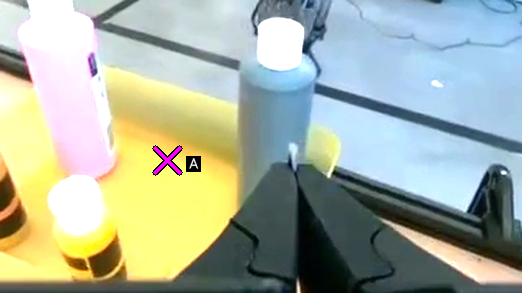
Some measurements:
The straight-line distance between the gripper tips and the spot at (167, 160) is 32.4cm.
